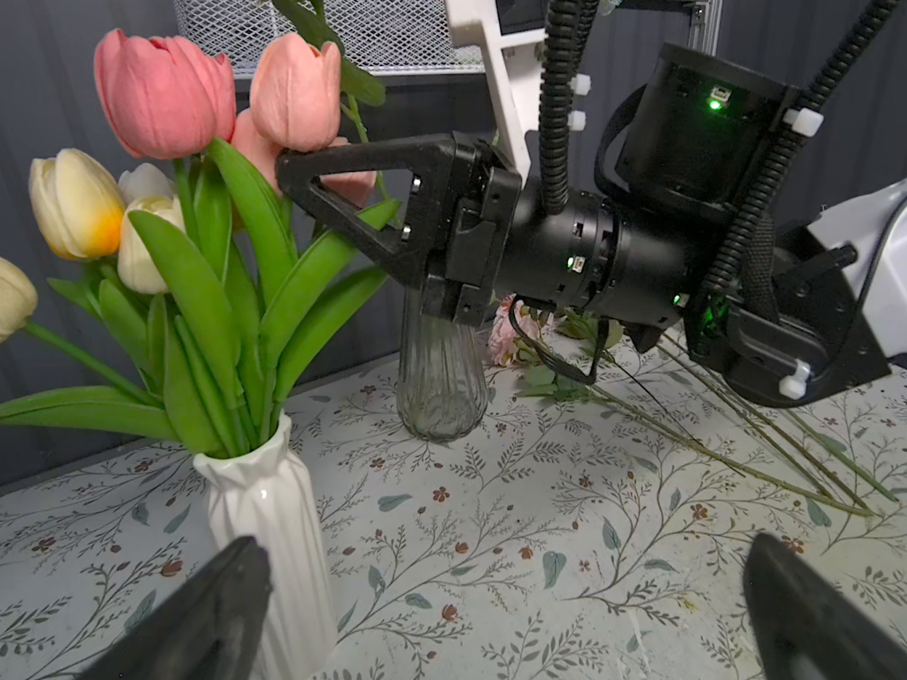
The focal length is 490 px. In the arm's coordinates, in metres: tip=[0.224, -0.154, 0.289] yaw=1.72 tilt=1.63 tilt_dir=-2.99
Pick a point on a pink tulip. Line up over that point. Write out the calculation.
Pink tulip: pixel (165, 90)
Going straight down, the gripper lands: below the image
Offset right in the image ~ -0.132 m
Offset up in the image ~ 0.139 m
Image right, in the arm's axes = (cos(yaw), sin(yaw)) = (cos(1.72), sin(1.72)) = (-0.149, 0.989)
Image up, in the arm's axes = (-sin(yaw), cos(yaw)) = (-0.989, -0.149)
Move = offset right * image right + offset up * image up = -0.132 * (-0.149, 0.989) + 0.139 * (-0.989, -0.149) = (-0.118, -0.151) m
Goal = tip + move = (0.224, -0.154) + (-0.118, -0.151) = (0.106, -0.305) m
Length of the move = sqrt((-0.118)**2 + (-0.151)**2) = 0.192 m
Lined up to begin with (within 0.02 m)? 0.192 >= 0.02, so no
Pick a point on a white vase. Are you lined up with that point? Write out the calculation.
White vase: pixel (262, 504)
Going straight down, the gripper lands: below the image
Offset right in the image ~ -0.140 m
Offset up in the image ~ 0.138 m
Image right, in the arm's axes = (cos(yaw), sin(yaw)) = (cos(1.72), sin(1.72)) = (-0.149, 0.989)
Image up, in the arm's axes = (-sin(yaw), cos(yaw)) = (-0.989, -0.149)
Move = offset right * image right + offset up * image up = -0.140 * (-0.149, 0.989) + 0.138 * (-0.989, -0.149) = (-0.116, -0.159) m
Goal = tip + move = (0.224, -0.154) + (-0.116, -0.159) = (0.108, -0.313) m
Length of the move = sqrt((-0.116)**2 + (-0.159)**2) = 0.197 m
Lined up (within 0.02 m)? 0.197 >= 0.02, so no
